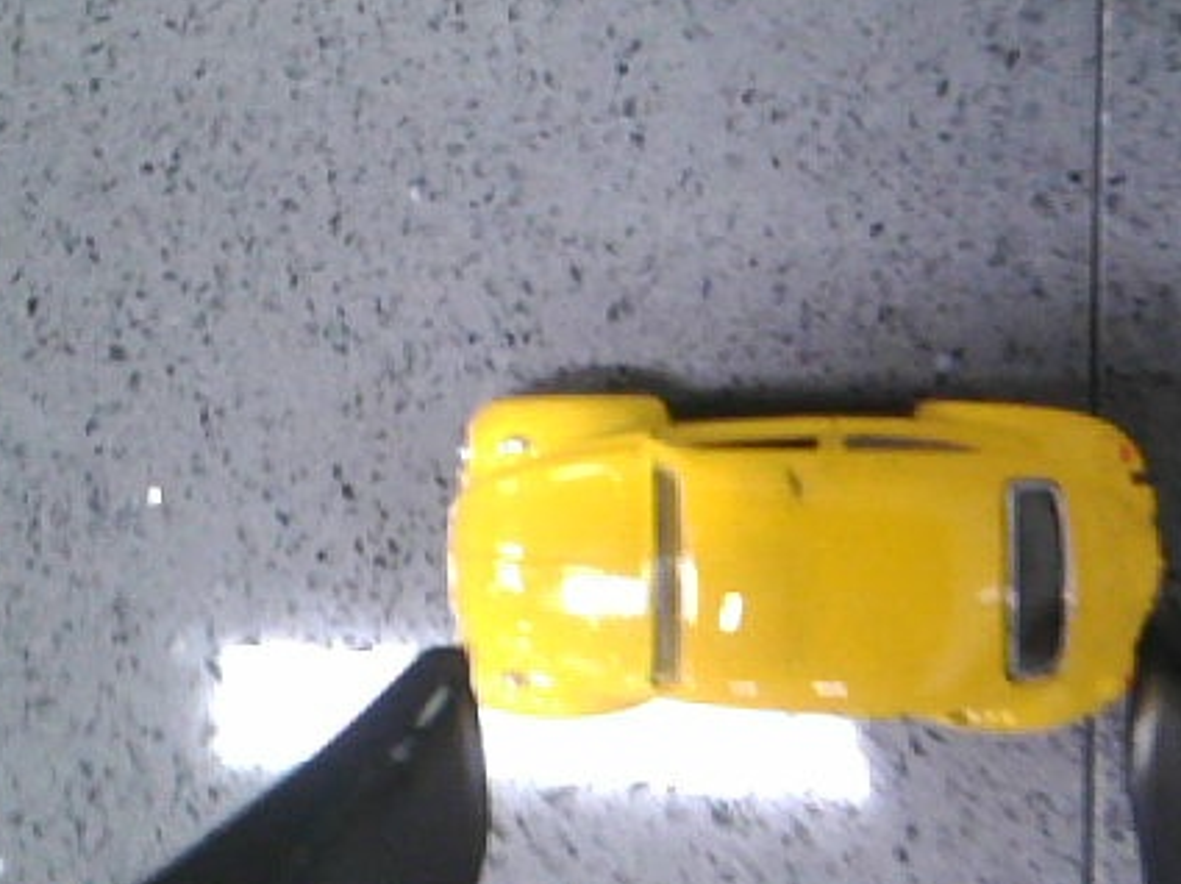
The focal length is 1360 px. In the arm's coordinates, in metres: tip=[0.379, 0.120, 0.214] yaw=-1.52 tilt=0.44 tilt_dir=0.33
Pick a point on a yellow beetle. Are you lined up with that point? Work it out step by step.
Yellow beetle: at (948, 560)
Going straight down, the gripper lands at: (888, 634)
Gap right in the image ≈ 0.007 m
Gap up in the image ≈ 0.010 m
Image right, in the arm's axes = (cos(yaw), sin(yaw)) = (cos(-1.52), sin(-1.52)) = (0.051, -0.999)
Image up, in the arm's axes = (-sin(yaw), cos(yaw)) = (0.999, 0.051)
Move = gap right × image right + gap up × image up = 0.007 × (0.051, -0.999) + 0.010 × (0.999, 0.051) = (0.010, -0.006) m
New position = tip + move = (0.379, 0.120) + (0.010, -0.006) = (0.389, 0.114) m
Length of the move = √(0.010² + (-0.006)²) = 0.012 m
Lined up (within 0.02 m)? 0.012 < 0.02, so yes
